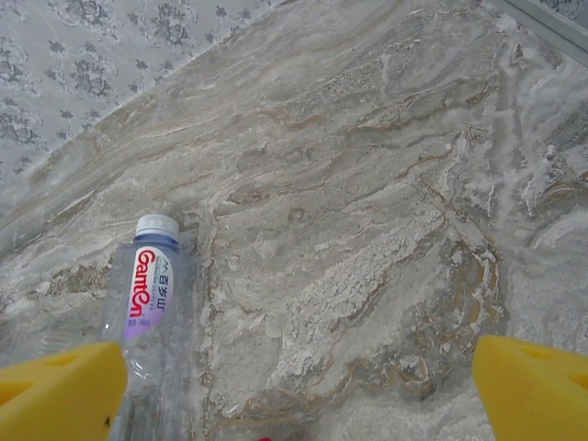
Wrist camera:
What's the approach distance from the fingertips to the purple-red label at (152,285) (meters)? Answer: Moving straight along its axis, the tool tip reaches the level of the purple-red label at (152,285) after 0.131 m.
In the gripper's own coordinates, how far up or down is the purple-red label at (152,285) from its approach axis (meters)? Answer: For the arm to point straight at the purple-red label at (152,285), its up/down shift in the gripper frame is 0.071 m down.
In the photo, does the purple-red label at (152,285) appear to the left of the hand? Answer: Yes.
